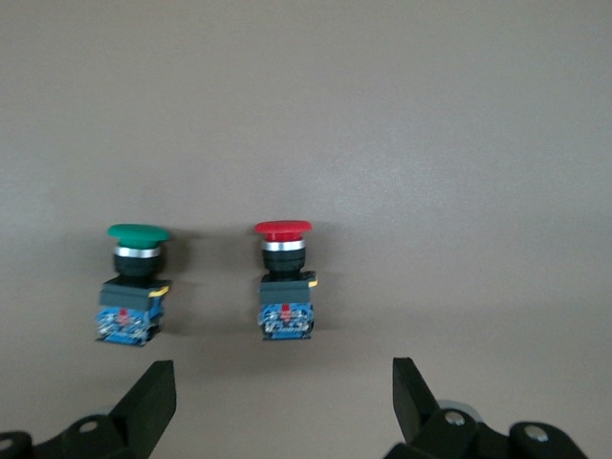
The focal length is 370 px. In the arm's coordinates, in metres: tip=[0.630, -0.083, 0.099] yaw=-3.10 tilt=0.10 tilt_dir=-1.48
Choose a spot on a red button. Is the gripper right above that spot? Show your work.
Red button: at (285, 281)
Where the gripper would land: (291, 317)
Error right in the picture: about -0.004 m
Error up in the picture: about 0.023 m
Picture right, in the arm's axes = (cos(yaw), sin(yaw)) = (cos(-3.10), sin(-3.10)) = (-0.999, -0.042)
Picture up, in the arm's axes = (-sin(yaw), cos(yaw)) = (0.042, -0.999)
Move = error right * picture right + error up * picture up = -0.004 * (-0.999, -0.042) + 0.023 * (0.042, -0.999) = (0.005, -0.023) m
New position = tip + move = (0.630, -0.083) + (0.005, -0.023) = (0.635, -0.106) m
Distance to move = sqrt(0.005^2 + (-0.023)^2) = 0.024 m
Lined up (within 0.02 m)? 0.024 >= 0.02, so no
